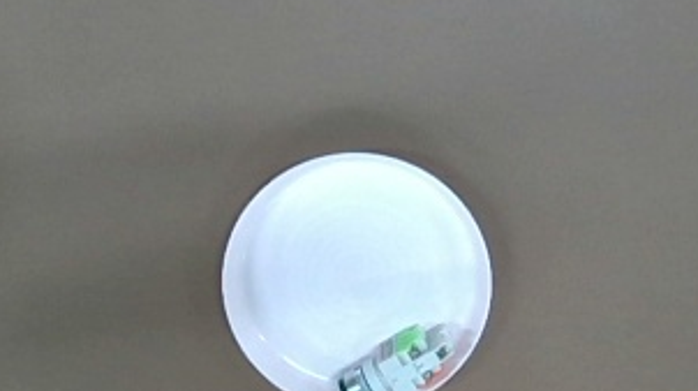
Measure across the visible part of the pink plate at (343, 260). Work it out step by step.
Actual span ≈ 18.4 cm
Opposite edges: (223, 283), (491, 283)
Span in the image = 491 - 223 = 268 px
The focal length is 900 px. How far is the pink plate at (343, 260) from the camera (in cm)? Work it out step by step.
Depth = focal length * actual span / span in the image = 900 * 18.4 / 268 = 61.8 cm
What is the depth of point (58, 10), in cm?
60.3
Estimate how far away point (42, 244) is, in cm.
62.5
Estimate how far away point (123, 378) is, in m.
0.638
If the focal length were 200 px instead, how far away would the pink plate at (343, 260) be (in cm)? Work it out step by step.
Depth = focal length * actual span / span in the image = 200 * 18.4 / 268 = 13.7 cm
